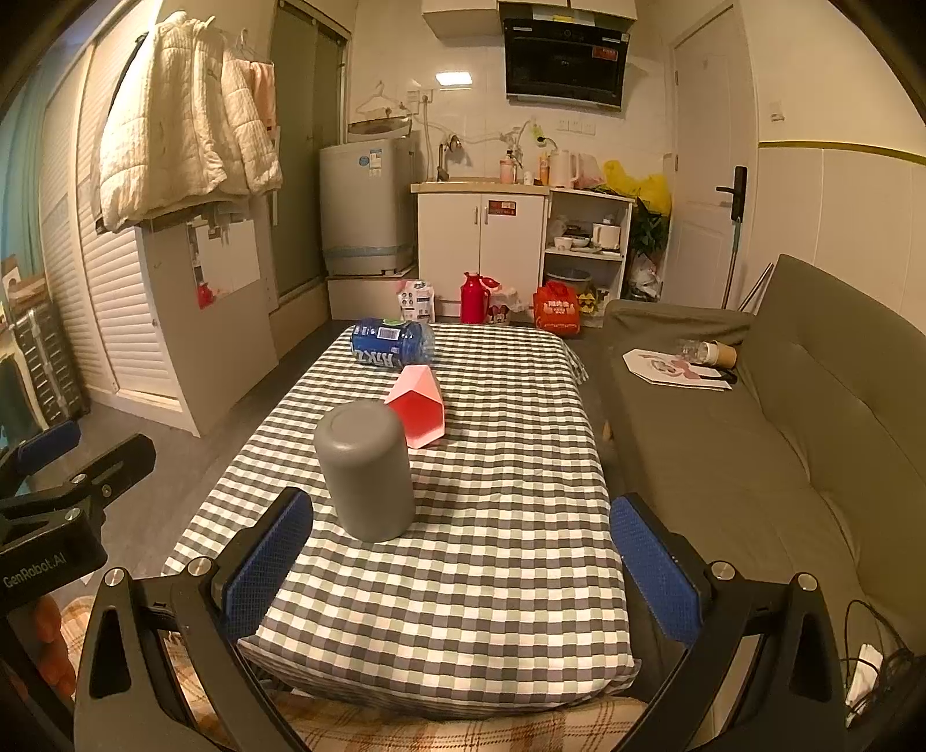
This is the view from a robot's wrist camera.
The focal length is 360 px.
Q: Is the blue bottle more than 0.1 m in width? True or false?
A: False
Q: Please estimate the real-world length of the blue bottle, taking its longest visible dimension. Answer in meters. Roughly is fine.
A: ~0.12 m
Q: Which of the two, the blue bottle or the pink hexagonal cup, is further from the camera?
A: The blue bottle
Q: Find the distance between the pink hexagonal cup near x=416, y=400 and the blue bottle near x=384, y=343. Answer in meters. Roughly is fine.
A: ~0.17 m
